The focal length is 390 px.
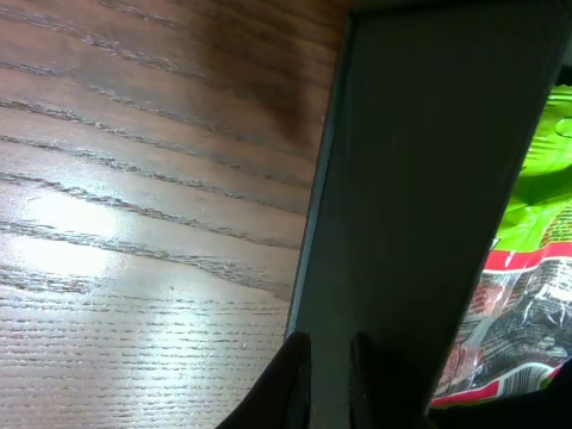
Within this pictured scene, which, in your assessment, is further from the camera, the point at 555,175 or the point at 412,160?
the point at 555,175

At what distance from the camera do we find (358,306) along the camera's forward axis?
0.10 metres

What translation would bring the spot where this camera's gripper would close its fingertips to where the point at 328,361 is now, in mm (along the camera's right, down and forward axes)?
(4, 11, 23)

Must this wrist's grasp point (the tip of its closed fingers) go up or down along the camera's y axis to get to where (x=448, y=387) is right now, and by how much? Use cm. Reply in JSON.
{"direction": "down", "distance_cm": 4.0}

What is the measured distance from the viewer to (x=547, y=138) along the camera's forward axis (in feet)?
0.38

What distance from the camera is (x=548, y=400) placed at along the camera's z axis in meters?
0.18

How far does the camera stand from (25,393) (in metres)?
0.15

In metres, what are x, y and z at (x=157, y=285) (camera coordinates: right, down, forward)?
(-0.045, 0.025, 0.143)

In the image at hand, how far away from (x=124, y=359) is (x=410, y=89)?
14.0 cm

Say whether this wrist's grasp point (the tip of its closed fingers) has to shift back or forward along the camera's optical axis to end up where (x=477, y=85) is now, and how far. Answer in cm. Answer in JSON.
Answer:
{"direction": "back", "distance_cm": 3.4}

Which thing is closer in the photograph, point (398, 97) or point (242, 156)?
point (398, 97)

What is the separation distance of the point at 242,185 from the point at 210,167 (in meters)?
0.01

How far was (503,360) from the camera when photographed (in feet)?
0.53

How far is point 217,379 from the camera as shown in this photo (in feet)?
0.55

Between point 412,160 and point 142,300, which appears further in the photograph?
point 142,300

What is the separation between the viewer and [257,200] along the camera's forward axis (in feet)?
0.45

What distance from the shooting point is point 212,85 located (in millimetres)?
119

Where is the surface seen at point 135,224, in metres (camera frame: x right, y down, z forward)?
(-0.049, 0.003, 0.132)

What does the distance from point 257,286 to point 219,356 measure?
0.04m

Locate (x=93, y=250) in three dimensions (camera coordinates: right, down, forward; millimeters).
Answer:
(-62, 12, 134)

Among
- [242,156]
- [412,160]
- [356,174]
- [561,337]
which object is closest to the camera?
[412,160]

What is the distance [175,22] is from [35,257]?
0.281 feet

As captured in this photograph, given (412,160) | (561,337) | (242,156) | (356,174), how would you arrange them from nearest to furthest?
(412,160) → (356,174) → (242,156) → (561,337)

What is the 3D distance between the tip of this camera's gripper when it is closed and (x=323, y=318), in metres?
0.03

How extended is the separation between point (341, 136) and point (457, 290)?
0.07 m

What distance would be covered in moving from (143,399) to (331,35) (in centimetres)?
15.6

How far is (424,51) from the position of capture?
0.08 metres
